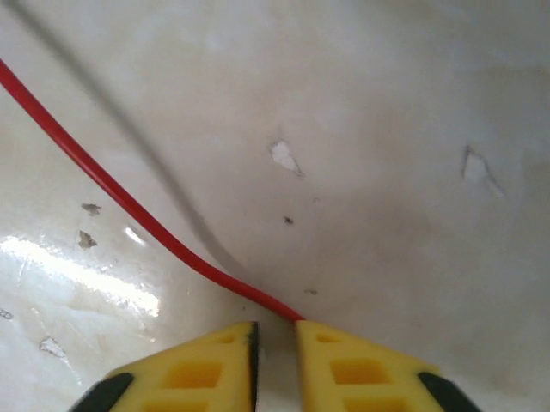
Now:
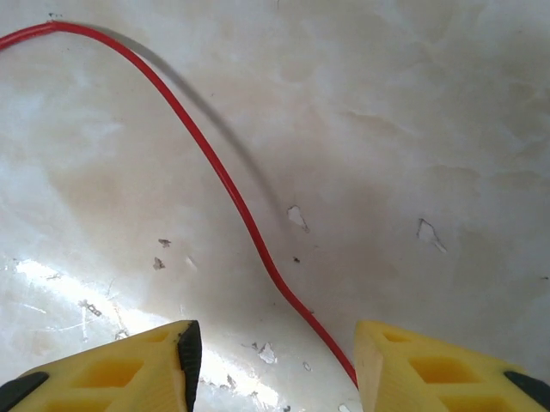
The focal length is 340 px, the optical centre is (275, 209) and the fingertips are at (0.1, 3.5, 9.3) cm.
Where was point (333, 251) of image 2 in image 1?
[342, 205]
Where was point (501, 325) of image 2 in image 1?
out of view
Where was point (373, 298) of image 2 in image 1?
[399, 267]
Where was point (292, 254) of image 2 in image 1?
[282, 213]
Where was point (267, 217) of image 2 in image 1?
[242, 160]
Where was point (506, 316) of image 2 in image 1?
out of view
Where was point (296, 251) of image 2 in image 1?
[288, 209]
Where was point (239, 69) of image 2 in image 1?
out of view
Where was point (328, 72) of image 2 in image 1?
out of view
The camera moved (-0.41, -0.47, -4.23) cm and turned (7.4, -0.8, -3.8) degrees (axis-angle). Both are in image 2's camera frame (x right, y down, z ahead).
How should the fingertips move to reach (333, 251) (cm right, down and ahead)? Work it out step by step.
Same point in image 1: (342, 205)
Lens distortion: small
With the camera's turn undone = (342, 205) rotated by (-7.4, 0.8, 3.8) degrees = (346, 254)
Parallax in x = 346 - 333 = 13 px
Pixels from centre = 346 - 275 = 71 px
Depth = (focal length * move right - pixels from centre * move ahead) / parallax = (340 * (-0.41) - 71 * (-4.23)) / 13 = (-139.4 - (-300.33)) / 13 = 160.93 / 13 = 12.4 cm
Right of the camera = (x - centre x) * depth / focal length = (333 - 275) * 12.4 / 340 = 2.1 cm
Down from the camera = (y - centre y) * depth / focal length = (251 - 209) * 12.4 / 340 = 1.5 cm
From the fingertips = (right, down, depth) - fingertips = (2.1, 1.5, 12.4) - (0.1, 3.5, 9.3) = (2.0, -2.0, 3.1) cm
Between the fingers? no
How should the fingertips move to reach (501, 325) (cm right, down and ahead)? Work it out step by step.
Same point in image 1: out of view, so can't triangulate
Estimated depth ≈ 13.4 cm
Right of the camera ≈ 9.1 cm
Down from the camera ≈ 4.7 cm
From the fingertips = (right, down, depth) - fingertips = (9.1, 4.7, 13.4) - (0.1, 3.5, 9.3) = (9.0, 1.2, 4.1) cm
Between the fingers? no
